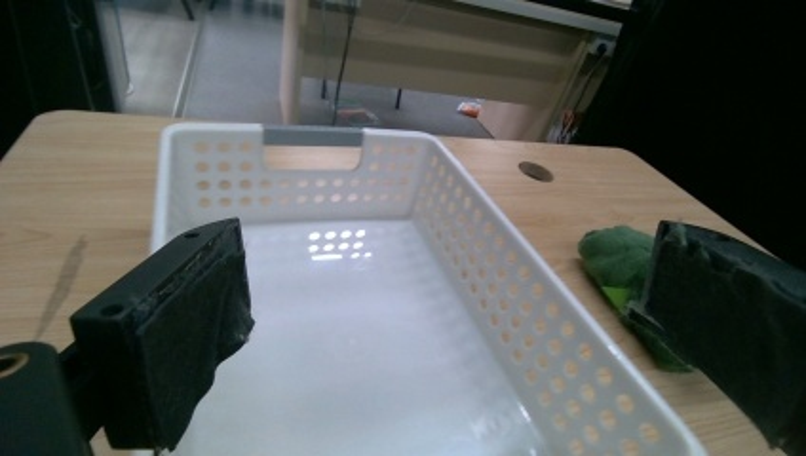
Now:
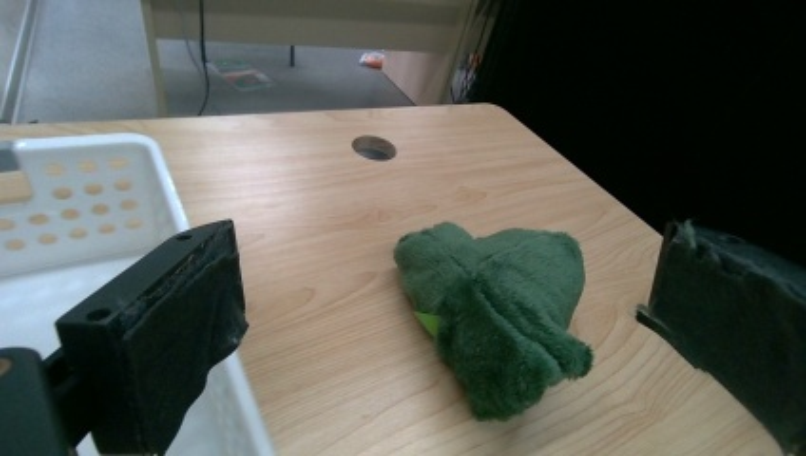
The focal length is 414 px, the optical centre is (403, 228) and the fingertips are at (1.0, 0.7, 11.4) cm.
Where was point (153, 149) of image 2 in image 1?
[438, 143]
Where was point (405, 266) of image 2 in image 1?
[592, 254]
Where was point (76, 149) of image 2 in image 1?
[394, 137]
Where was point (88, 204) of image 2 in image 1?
[383, 176]
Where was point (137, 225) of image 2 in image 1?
[403, 196]
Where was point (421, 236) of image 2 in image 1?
[605, 232]
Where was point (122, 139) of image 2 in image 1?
[418, 135]
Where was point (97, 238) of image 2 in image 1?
[378, 202]
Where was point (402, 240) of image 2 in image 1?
[587, 234]
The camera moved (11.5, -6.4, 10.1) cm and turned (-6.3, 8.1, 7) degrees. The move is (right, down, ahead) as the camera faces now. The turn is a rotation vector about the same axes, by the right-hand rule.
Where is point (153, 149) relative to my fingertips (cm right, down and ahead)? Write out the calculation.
Match in image 1: (438, 143)
Lens distortion: small
Corrected for the turn = (438, 143) rotated by (6.3, -8.1, -7) degrees = (366, 94)
Disparity in x = 366 - 153 = 213 px
Pixels from centre = 366 - 403 = -37 px
Depth = (focal length * move right - pixels from centre * move ahead) / disparity = (414 * 11.5 - (-37) * 10.1) / 213 = (4761 - (-373.7)) / 213 = 5134.7 / 213 = 24.1 cm
Right of the camera ~ -14.7 cm
Down from the camera ~ -4.7 cm
Offset = (right, down, depth) - fingertips = (-14.7, -4.7, 24.1) - (1.0, 0.7, 11.4) = (-15.7, -5.4, 12.7) cm
Would closing now pinch that exact spot? no
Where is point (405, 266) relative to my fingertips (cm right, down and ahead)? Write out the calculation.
Match in image 1: (592, 254)
Lens distortion: small
Corrected for the turn = (592, 254) rotated by (6.3, -8.1, -7) degrees = (524, 190)
Disparity in x = 524 - 405 = 119 px
Pixels from centre = 524 - 403 = 121 px
Depth = (focal length * move right - pixels from centre * move ahead) / disparity = (414 * 11.5 - 121 * 10.1) / 119 = (4761 - 1222.1) / 119 = 3538.9 / 119 = 29.7 cm
Right of the camera = (x - centre x) * depth / focal length = (405 - 403) * 29.7 / 414 = 0.1 cm
Down from the camera = (y - centre y) * depth / focal length = (266 - 228) * 29.7 / 414 = 2.7 cm
Offset = (right, down, depth) - fingertips = (0.1, 2.7, 29.7) - (1.0, 0.7, 11.4) = (-0.9, 2.0, 18.3) cm
Would closing now pinch that exact spot? no
